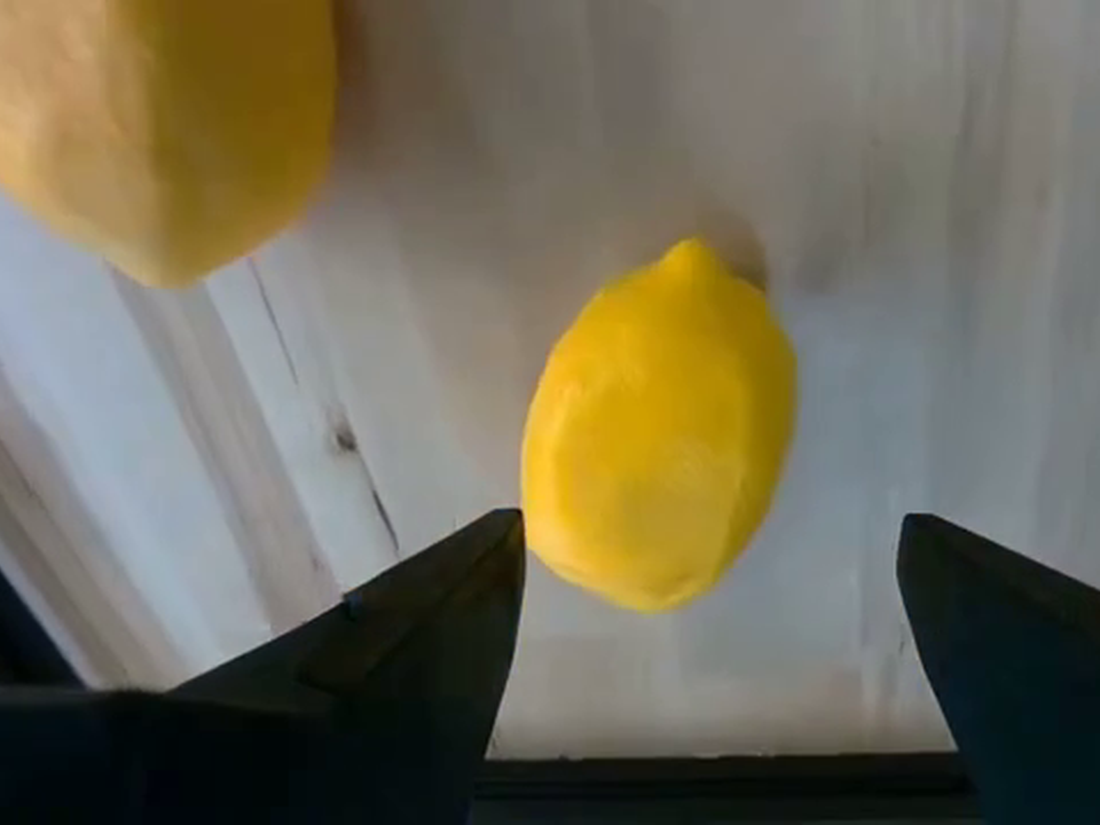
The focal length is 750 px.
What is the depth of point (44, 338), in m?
0.163
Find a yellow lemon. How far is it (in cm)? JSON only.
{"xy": [661, 429], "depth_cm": 11.2}
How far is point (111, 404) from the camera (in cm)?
17.1
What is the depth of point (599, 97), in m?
0.130
